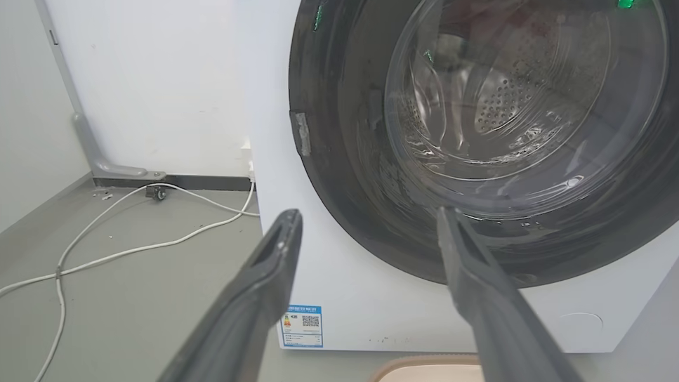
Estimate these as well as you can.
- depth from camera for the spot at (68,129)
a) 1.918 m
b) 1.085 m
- b
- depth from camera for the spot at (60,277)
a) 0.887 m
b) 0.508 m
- a
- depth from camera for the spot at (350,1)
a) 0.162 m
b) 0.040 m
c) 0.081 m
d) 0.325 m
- d
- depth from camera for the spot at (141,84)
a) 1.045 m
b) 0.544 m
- a
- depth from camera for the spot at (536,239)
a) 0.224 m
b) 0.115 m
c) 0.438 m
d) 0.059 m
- c
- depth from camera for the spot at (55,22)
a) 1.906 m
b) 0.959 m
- b
